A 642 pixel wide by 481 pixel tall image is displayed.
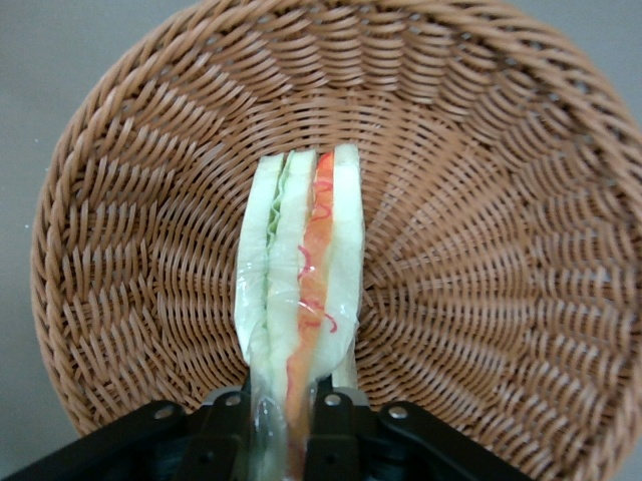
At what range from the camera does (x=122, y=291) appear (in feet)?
0.710

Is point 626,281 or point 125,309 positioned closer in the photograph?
point 626,281

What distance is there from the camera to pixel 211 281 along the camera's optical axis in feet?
0.732

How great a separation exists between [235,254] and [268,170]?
61mm

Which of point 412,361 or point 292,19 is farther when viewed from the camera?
point 412,361

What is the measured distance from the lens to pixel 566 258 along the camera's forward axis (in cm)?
19.0

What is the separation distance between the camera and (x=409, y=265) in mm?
211

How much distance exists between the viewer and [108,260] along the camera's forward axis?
0.206 meters

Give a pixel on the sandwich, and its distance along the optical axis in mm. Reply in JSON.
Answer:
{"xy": [302, 272], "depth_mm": 148}

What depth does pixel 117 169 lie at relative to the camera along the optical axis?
0.190 m

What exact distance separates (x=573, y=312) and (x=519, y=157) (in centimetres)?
8.1

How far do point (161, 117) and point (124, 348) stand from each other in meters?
0.128

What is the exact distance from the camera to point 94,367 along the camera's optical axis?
20.4cm

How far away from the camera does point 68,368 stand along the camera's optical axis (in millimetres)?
195

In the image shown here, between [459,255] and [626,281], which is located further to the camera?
[459,255]

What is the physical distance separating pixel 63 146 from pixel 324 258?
0.424 feet

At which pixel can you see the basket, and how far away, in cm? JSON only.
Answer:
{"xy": [482, 252], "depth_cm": 20.5}

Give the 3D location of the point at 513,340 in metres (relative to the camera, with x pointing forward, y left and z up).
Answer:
(0.213, -0.104, -0.052)

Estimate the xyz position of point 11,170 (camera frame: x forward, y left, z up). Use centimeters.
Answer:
(23.7, 19.1, 4.6)
